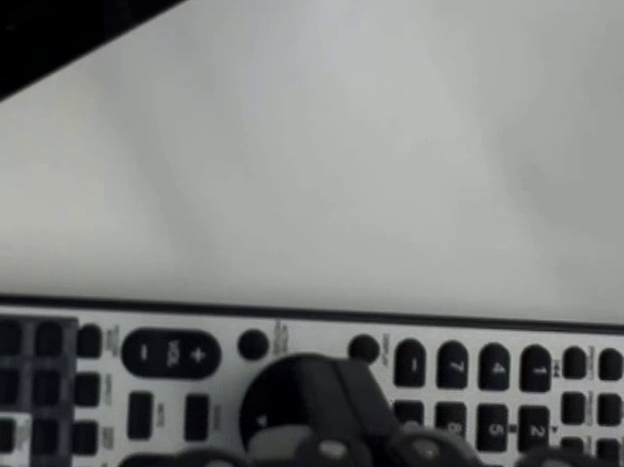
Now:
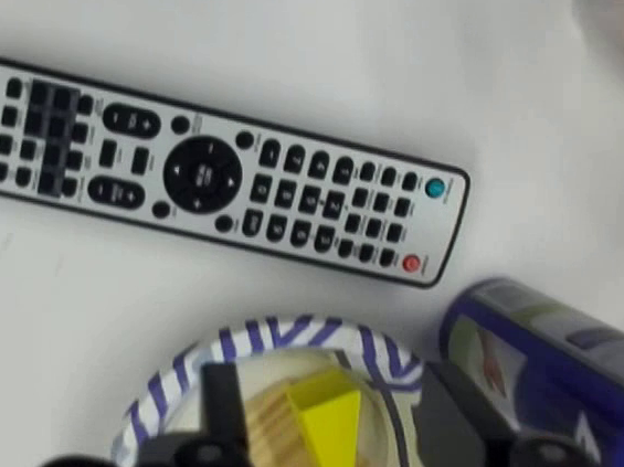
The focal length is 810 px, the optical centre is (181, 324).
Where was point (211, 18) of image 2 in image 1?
[264, 176]
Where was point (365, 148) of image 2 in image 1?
[560, 327]
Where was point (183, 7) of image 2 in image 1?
[218, 167]
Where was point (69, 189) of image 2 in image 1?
out of view
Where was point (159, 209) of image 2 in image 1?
out of view
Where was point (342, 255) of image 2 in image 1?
out of view
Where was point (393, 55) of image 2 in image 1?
[551, 181]
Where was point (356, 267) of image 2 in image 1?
out of view
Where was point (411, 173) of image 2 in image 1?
out of view
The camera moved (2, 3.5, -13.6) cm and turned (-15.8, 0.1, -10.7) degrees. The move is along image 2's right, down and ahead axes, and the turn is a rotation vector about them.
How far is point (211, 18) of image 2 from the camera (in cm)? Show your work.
Match in image 1: (264, 176)
Lens distortion: small
Corrected for the turn = (264, 176) rotated by (15.8, -0.1, 10.7) degrees = (321, -52)
Parallax in x = 321 - 211 = 110 px
Pixels from centre = 321 - 181 = 140 px
Depth = (focal length · move right - pixels from centre · move ahead) / parallax = (810 · 2 - 140 · (-13.6)) / 110 = (1620 - (-1904)) / 110 = 3524 / 110 = 32.0 cm
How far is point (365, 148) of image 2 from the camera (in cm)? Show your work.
Match in image 1: (560, 327)
Lens distortion: small
Corrected for the turn = (560, 327) rotated by (15.8, -0.1, 10.7) degrees = (582, 173)
Parallax in x = 582 - 365 = 217 px
Pixels from centre = 582 - 181 = 401 px
Depth = (focal length · move right - pixels from centre · move ahead) / parallax = (810 · 2 - 401 · (-13.6)) / 217 = (1620 - (-5453.6)) / 217 = 7073.6 / 217 = 32.6 cm
